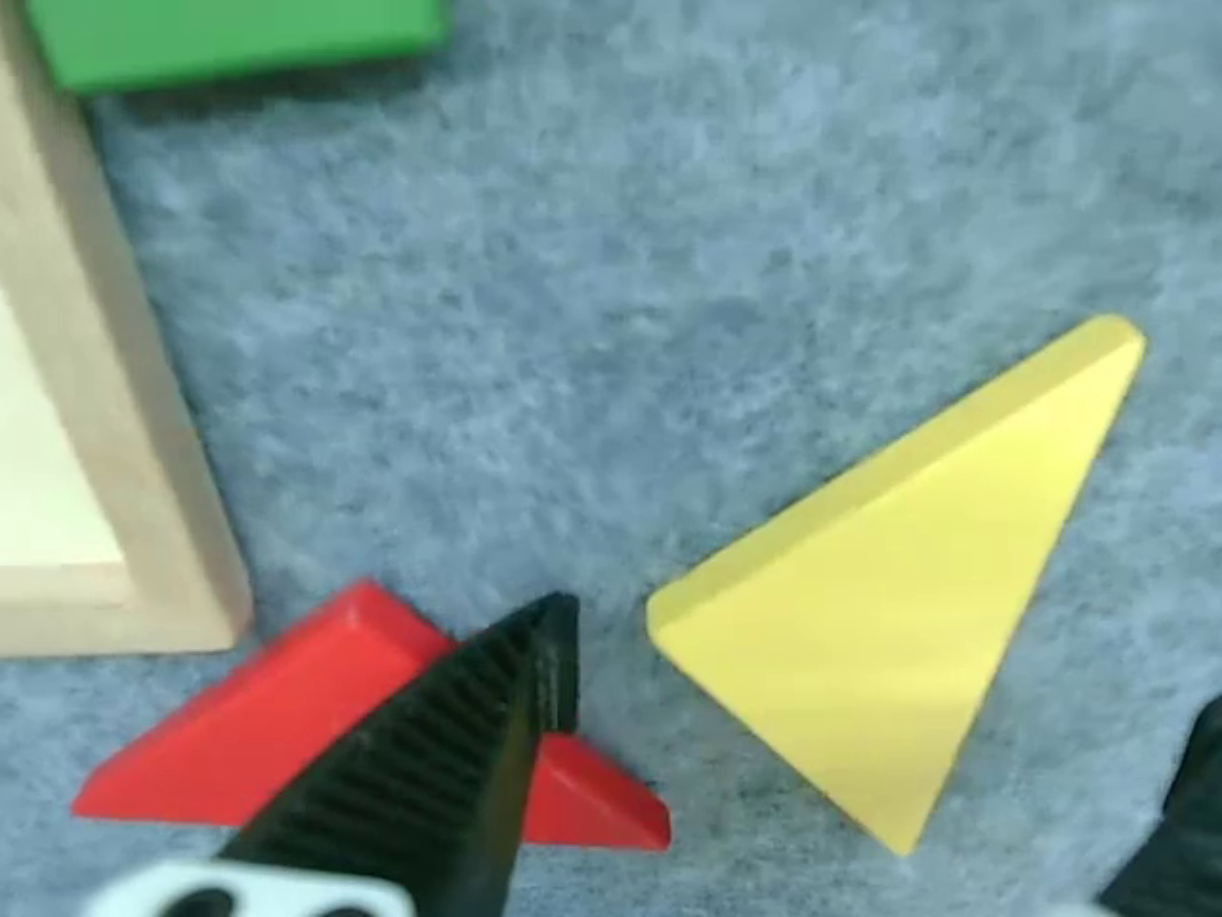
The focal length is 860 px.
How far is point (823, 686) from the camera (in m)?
0.12
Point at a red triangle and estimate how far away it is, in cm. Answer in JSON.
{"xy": [251, 746], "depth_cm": 12.2}
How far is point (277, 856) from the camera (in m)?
0.08
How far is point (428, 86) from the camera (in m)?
0.08
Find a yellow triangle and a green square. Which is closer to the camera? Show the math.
Yellow triangle: pixel (915, 595), depth ≈ 10.8 cm
Green square: pixel (230, 37), depth ≈ 7.4 cm
Compare the depths: 7.4 < 10.8
Answer: green square
